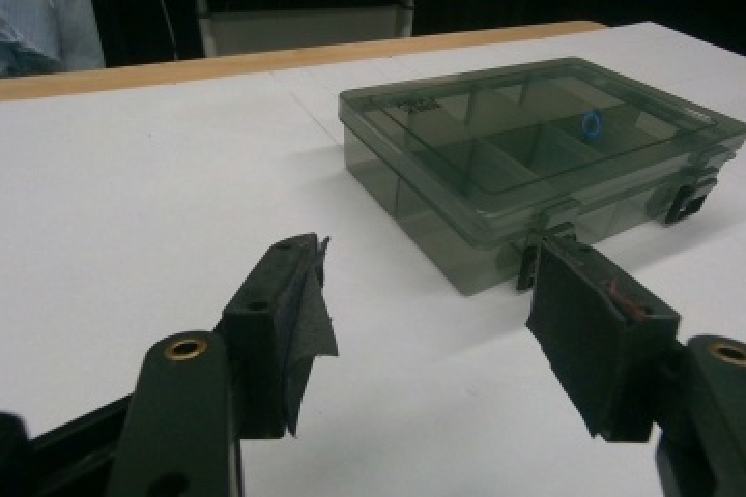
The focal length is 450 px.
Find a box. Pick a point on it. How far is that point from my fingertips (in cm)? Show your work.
Where the fingertips would meet: at (423, 257), depth ≈ 11.2 cm
Box: at (506, 156), depth ≈ 22.2 cm
Ahead = object depth - fingertip depth = 22.2 - 11.2 = 11.0 cm
Right of the fingertips ≈ 5.1 cm
Down from the fingertips ≈ -4.8 cm
Total distance = √(ahead² + right² + down²) = √(11.0² + 5.1² + (-4.8)²) = 13.0 cm
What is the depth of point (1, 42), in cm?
79.6
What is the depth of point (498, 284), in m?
0.217
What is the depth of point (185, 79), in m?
0.414
